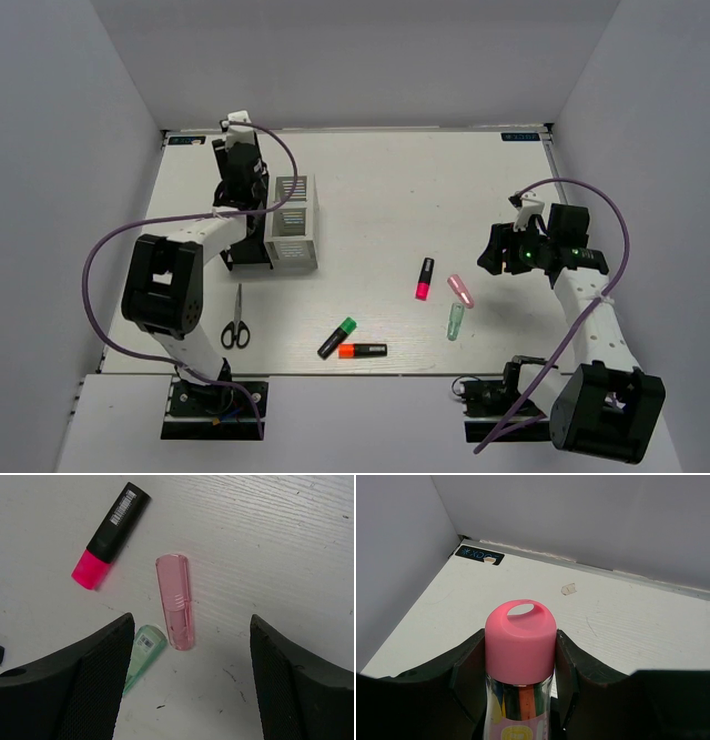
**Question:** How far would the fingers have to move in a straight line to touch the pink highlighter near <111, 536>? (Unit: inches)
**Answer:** Around 5.9 inches.

